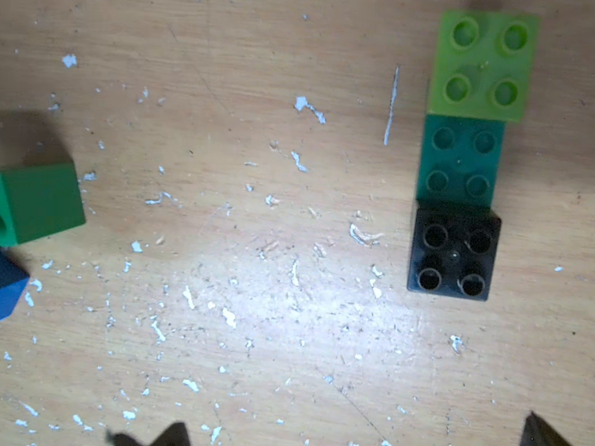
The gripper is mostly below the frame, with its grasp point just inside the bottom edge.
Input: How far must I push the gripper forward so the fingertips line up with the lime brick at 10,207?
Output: 0.09m.
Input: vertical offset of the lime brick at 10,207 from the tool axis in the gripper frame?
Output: Up 0.02m.
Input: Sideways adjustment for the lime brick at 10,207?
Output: Left 0.15m.
